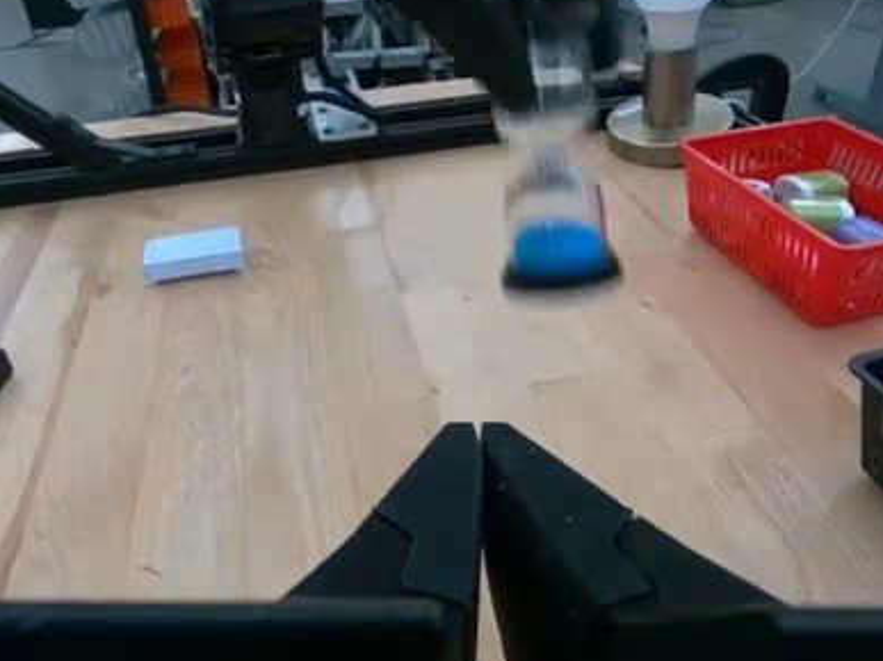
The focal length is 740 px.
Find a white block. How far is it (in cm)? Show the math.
Position in the image: (195, 254)
Edge pixels: (145, 262), (240, 248)
Size in pixels = √((240 - 145)² + (262 - 248)²) = 96 px
Physical size ≈ 5.9 cm
Distance = focal length · physical size / size in pixels = 740 · 5.9 / 96 = 45.5 cm
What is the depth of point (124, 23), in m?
2.439
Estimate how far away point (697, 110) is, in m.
0.587
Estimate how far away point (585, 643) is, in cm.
6.1
